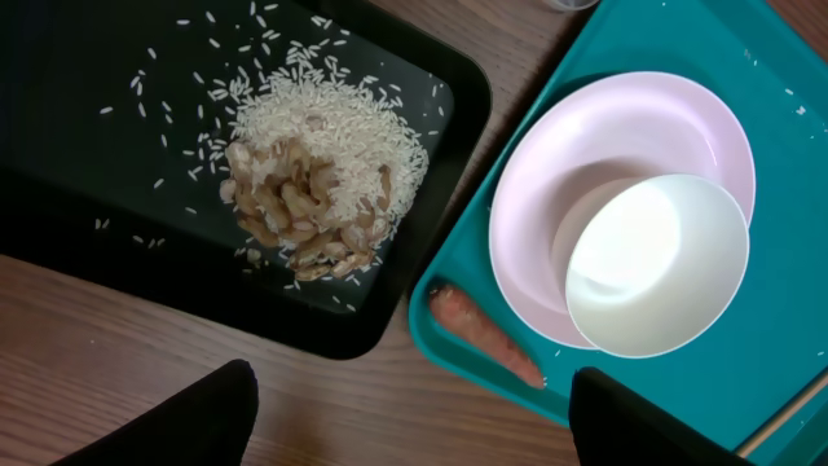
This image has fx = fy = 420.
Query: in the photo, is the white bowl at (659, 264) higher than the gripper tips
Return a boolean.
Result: True.
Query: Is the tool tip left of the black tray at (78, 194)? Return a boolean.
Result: False
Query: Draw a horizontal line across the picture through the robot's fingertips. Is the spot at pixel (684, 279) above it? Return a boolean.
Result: True.
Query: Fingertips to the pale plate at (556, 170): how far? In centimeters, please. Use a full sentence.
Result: Right now, the pale plate at (556, 170) is 21 centimeters from the gripper tips.
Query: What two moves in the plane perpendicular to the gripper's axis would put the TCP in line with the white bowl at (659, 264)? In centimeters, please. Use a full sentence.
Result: To line the gripper up with the white bowl at (659, 264) in its own frame, it should move 17 centimeters to the right and 8 centimeters down.
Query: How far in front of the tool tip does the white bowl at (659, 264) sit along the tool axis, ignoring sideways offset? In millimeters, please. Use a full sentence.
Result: The remaining forward travel before the fingers are even with the white bowl at (659, 264) is 186 millimeters.
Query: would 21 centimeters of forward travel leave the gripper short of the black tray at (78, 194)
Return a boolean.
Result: False
